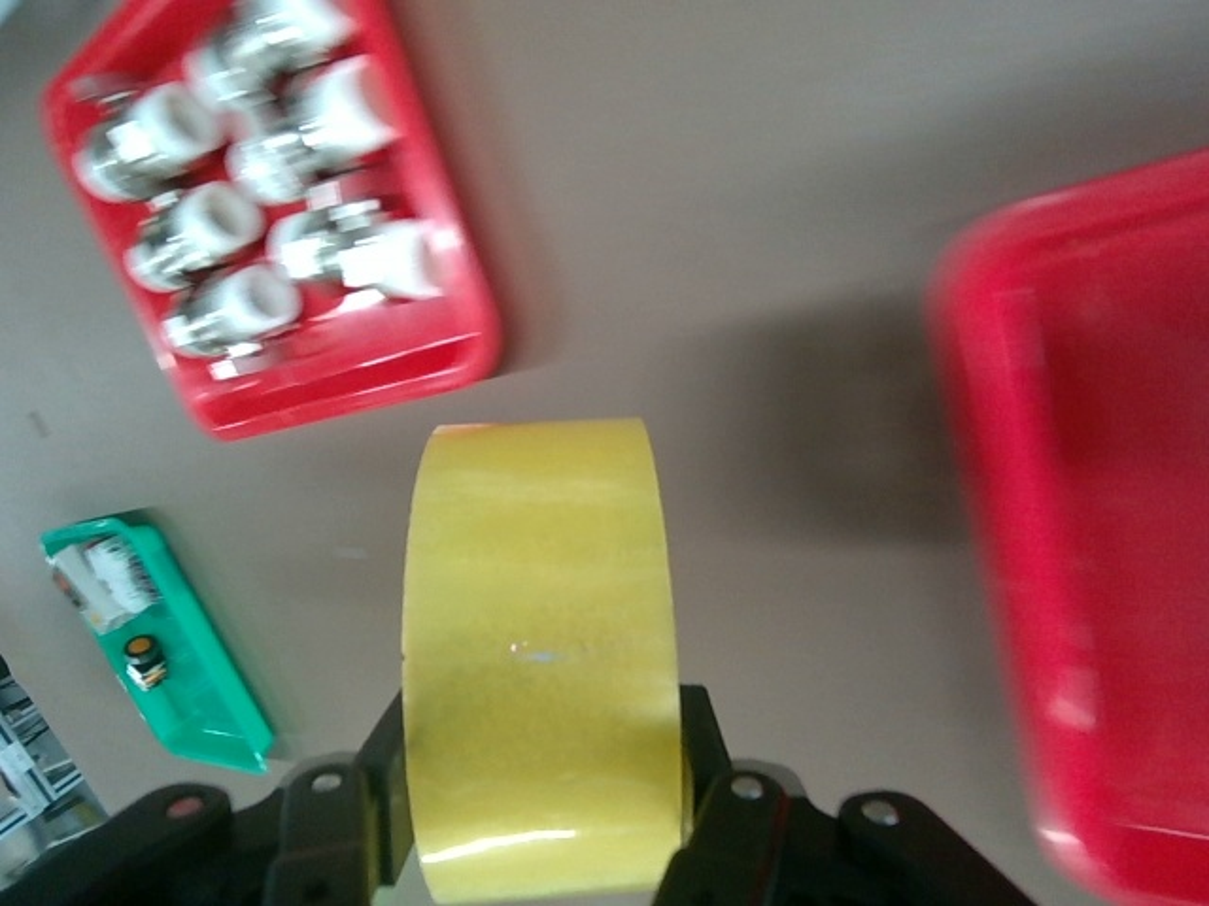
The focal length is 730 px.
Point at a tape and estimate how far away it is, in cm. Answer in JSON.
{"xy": [539, 631], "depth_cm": 13.8}
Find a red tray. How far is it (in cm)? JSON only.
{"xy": [350, 359], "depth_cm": 49.4}
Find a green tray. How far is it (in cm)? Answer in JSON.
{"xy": [203, 716], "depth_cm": 90.6}
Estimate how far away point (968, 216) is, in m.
0.284
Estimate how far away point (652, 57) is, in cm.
31.9
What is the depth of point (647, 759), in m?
0.135
